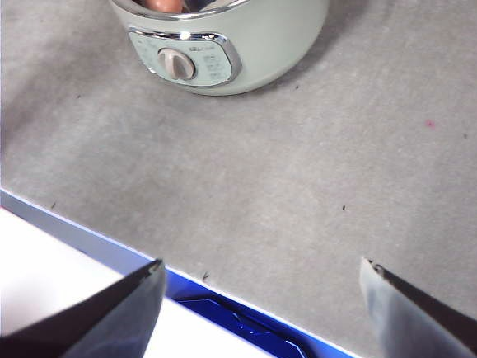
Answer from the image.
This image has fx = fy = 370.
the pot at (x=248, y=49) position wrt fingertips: 21 mm left, 75 mm up and 289 mm forward
